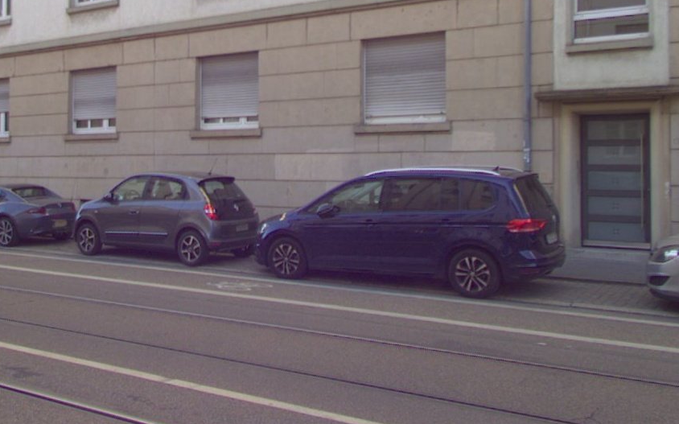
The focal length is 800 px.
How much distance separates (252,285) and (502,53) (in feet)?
21.0

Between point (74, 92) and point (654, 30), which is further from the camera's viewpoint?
point (74, 92)

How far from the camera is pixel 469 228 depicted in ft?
35.5

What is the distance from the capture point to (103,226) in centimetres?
1412

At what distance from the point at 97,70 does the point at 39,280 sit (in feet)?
33.0

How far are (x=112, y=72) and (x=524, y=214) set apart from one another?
39.6 feet

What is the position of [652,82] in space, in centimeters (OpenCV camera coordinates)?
(481, -201, 1357)

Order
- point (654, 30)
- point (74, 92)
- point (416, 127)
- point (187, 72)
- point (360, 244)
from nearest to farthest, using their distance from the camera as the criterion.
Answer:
point (360, 244), point (416, 127), point (654, 30), point (187, 72), point (74, 92)

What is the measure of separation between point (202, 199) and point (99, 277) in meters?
2.57

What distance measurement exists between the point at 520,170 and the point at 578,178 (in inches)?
113

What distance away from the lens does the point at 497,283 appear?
1080 cm

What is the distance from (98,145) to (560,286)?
11.9m

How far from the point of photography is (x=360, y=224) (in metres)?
11.5

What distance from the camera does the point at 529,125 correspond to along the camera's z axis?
14.3m

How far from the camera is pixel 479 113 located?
48.6ft

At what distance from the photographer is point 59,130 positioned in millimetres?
19887

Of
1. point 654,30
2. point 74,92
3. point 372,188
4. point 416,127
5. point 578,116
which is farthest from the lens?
point 74,92

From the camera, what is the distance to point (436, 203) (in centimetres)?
1212

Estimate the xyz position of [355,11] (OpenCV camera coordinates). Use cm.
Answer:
(30, -381, 1582)

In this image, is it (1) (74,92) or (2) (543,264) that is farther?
(1) (74,92)

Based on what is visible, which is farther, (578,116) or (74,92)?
(74,92)

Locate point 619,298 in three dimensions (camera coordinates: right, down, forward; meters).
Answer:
(3.43, 1.03, 11.03)

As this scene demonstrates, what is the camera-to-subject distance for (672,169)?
13524mm
